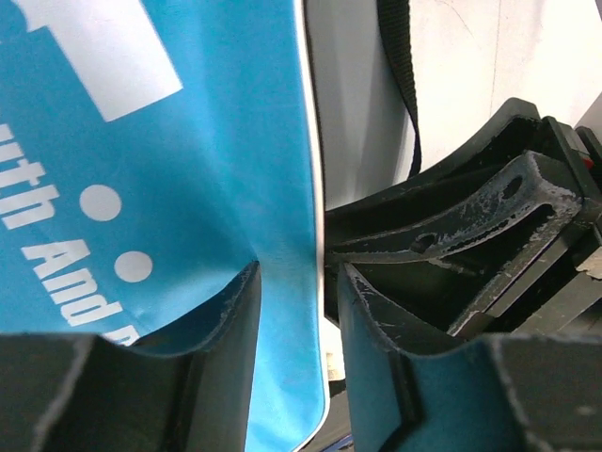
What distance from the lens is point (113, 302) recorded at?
0.470 feet

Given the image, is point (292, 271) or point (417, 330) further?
point (292, 271)

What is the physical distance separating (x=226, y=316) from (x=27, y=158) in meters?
0.084

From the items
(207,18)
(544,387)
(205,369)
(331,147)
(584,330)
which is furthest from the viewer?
(331,147)

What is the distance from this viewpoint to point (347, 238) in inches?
7.31

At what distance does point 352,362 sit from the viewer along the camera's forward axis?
11.4 centimetres

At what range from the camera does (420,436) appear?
59mm

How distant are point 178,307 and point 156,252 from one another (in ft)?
0.088

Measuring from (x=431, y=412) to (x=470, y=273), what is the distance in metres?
0.091

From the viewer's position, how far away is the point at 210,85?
0.385ft

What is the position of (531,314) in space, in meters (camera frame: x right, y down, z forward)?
(0.076, 0.029, 0.121)

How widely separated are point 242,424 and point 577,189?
117mm

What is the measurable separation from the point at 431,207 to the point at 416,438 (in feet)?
0.385

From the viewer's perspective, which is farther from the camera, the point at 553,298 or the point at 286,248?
the point at 286,248

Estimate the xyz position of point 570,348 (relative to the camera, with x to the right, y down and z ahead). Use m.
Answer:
(0.025, 0.011, 0.034)

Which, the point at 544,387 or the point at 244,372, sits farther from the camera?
the point at 244,372

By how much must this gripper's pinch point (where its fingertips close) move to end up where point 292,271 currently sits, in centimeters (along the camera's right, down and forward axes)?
(-0.3, 0.0, 0.4)

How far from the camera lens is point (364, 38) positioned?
0.178 m

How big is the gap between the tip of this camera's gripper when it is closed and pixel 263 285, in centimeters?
1.7

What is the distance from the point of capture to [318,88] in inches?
6.94

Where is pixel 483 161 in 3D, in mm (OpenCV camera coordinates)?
(74, -28, 151)

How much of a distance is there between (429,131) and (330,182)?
0.236ft

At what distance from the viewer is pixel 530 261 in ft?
0.367

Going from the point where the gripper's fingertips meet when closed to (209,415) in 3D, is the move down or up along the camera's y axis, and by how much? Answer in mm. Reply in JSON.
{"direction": "down", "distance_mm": 18}

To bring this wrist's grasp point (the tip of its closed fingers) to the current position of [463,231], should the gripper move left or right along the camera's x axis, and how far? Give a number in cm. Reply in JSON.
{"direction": "right", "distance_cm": 5.6}

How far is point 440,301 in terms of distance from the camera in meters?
0.149

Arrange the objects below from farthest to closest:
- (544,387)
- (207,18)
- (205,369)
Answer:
(207,18) > (205,369) > (544,387)
